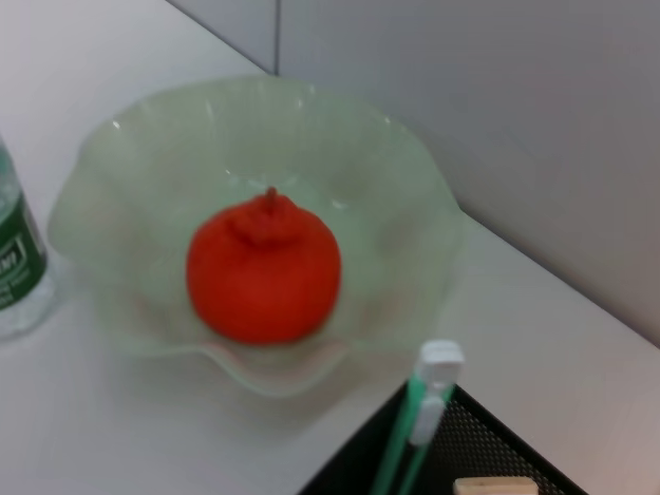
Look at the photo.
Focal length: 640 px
Which sits further from the lens, the plate at (417,206) or the glue stick at (426,418)?
plate
Say the depth of the spot at (395,236). (Unit: centimeters) Just the number.
38.9
Camera-wise, the spot at (87,223) or the spot at (307,121), which is closer?
spot at (87,223)
Which has the lower depth value, the spot at (531,423) or the spot at (184,202)?
spot at (531,423)
closer one? the spot at (277,133) / the bottle at (11,260)
bottle at (11,260)
Camera distance of the spot at (2,411)? (Unit: centimeters) Just the number.
32.2
